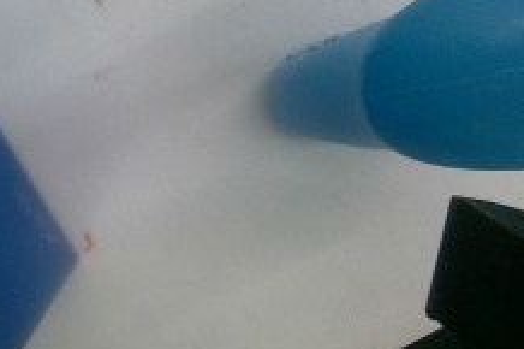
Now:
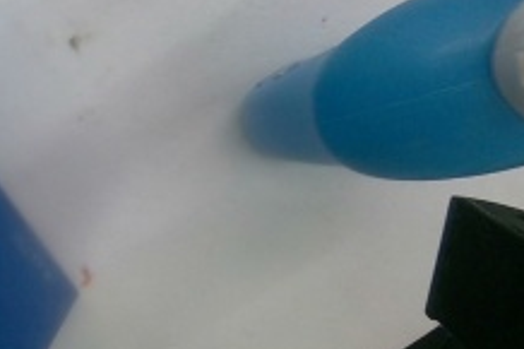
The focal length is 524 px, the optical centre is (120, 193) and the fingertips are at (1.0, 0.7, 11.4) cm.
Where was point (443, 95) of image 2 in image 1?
[520, 74]
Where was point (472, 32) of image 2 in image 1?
out of view
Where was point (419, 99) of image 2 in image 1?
[488, 78]
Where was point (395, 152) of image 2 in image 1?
[451, 135]
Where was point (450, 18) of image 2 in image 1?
out of view
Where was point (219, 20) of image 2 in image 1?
out of view
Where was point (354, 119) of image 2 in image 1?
[408, 95]
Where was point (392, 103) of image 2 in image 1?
[455, 80]
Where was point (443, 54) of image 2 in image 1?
out of view
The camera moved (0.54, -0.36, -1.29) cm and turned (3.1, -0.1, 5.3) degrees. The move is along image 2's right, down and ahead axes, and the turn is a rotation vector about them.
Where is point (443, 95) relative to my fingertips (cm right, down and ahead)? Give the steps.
Match in image 1: (520, 74)
Lens distortion: small
With the camera's turn undone = (520, 74) rotated by (-3.1, 0.1, -5.3) degrees = (505, 67)
Disparity in x = 505 - 443 = 62 px
Pixels from centre = 505 - 120 = 385 px
Depth = (focal length * move right - pixels from centre * move ahead) / disparity = (524 * 0.54 - 385 * (-1.29)) / 62 = (282.96 - (-496.65)) / 62 = 779.61 / 62 = 12.6 cm
Right of the camera = (x - centre x) * depth / focal length = (443 - 120) * 12.6 / 524 = 7.8 cm
Down from the camera = (y - centre y) * depth / focal length = (95 - 193) * 12.6 / 524 = -2.4 cm
From the fingertips = (right, down, depth) - fingertips = (7.8, -2.4, 12.6) - (1.0, 0.7, 11.4) = (6.8, -3.1, 1.2) cm
Between the fingers? no
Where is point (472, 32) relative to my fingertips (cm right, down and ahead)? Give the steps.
Match in image 1: out of view, so can't triangulate
Estimated depth: about 12.4 cm
Right of the camera = (x - centre x) * depth / focal length = (472 - 120) * 12.4 / 524 = 8.3 cm
Down from the camera = (y - centre y) * depth / focal length = (32 - 193) * 12.4 / 524 = -3.8 cm
From the fingertips = (right, down, depth) - fingertips = (8.3, -3.8, 12.4) - (1.0, 0.7, 11.4) = (7.3, -4.5, 1.0) cm
Between the fingers? no
